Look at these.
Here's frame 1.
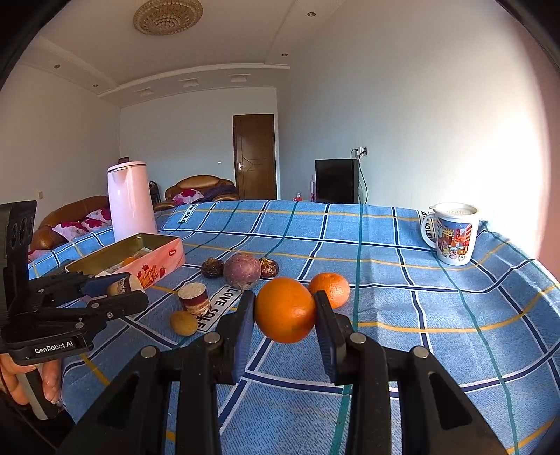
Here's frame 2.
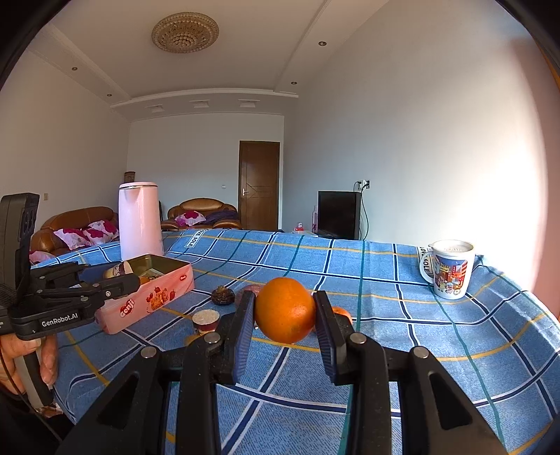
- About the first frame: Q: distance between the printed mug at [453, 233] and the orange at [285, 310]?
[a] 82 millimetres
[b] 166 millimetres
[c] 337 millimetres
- [c]
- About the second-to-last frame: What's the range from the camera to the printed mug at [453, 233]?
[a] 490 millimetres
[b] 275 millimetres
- [b]
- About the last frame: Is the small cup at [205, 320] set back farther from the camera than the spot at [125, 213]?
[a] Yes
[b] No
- [b]
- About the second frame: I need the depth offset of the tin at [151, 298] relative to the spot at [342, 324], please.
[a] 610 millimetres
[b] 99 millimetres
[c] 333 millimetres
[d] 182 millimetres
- [d]
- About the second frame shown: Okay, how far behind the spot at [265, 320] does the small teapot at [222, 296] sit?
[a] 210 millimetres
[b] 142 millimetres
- [a]
